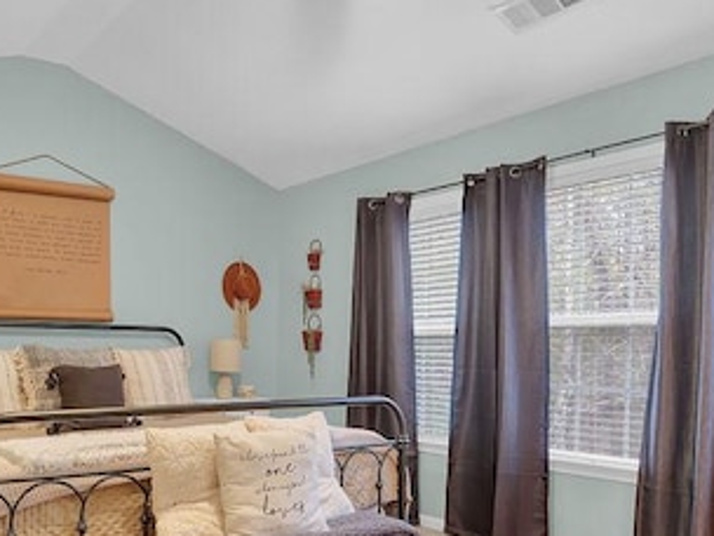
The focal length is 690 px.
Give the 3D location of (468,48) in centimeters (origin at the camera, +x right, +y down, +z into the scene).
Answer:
(48, -99, 348)

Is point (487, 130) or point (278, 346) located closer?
point (487, 130)

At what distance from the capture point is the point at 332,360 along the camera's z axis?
474cm

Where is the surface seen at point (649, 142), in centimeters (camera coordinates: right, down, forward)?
(126, -53, 346)

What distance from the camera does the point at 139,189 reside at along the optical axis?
4.47 meters

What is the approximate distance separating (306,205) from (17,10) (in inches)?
90.5

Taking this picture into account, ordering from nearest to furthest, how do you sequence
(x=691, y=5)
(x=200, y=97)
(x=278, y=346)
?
(x=691, y=5) → (x=200, y=97) → (x=278, y=346)

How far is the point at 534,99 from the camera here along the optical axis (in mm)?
3786

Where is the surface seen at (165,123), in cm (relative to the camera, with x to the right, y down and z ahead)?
(-131, -97, 465)

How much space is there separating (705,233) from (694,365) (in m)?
0.54

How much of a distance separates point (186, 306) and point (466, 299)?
1893mm

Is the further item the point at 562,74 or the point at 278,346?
the point at 278,346

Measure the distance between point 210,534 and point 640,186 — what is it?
2.58m

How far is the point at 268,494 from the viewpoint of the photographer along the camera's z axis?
2081 mm

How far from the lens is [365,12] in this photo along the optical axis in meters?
3.37

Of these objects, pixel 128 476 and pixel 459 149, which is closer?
pixel 128 476

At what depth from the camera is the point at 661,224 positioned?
10.9 feet

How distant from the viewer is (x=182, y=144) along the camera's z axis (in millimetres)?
4743

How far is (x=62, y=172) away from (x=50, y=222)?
1.10 ft

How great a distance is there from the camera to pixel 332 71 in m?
3.83

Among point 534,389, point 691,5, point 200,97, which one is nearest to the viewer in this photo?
point 691,5

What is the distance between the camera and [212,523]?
2027mm

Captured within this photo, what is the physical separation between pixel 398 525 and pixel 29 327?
2645 mm
